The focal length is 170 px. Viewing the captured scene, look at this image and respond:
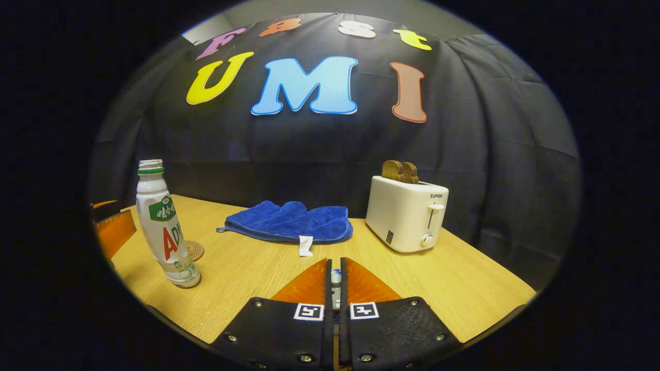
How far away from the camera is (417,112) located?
0.48m

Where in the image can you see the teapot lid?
[335,279]

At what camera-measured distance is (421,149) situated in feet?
1.67

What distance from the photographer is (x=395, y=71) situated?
1.477ft

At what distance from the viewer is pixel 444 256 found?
266 mm

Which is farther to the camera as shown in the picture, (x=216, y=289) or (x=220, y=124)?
(x=220, y=124)

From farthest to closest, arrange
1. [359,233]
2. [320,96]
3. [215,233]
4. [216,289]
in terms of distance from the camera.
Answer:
[320,96], [359,233], [215,233], [216,289]

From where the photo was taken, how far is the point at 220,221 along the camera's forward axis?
0.38 metres

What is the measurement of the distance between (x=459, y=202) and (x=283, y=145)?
0.68 meters

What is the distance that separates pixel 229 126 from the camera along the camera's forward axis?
454 mm

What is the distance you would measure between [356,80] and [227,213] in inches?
26.69

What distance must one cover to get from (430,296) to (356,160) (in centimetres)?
45.4

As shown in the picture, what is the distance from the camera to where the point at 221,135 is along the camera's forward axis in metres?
0.46

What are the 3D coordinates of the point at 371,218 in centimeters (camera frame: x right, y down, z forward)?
(11.2, 9.1, 43.9)

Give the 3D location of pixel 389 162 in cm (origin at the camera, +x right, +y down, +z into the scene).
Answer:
(15.0, -7.9, 39.7)

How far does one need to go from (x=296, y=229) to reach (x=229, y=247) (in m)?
0.16

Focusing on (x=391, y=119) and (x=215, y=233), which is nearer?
(x=215, y=233)

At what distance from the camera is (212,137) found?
45.3cm
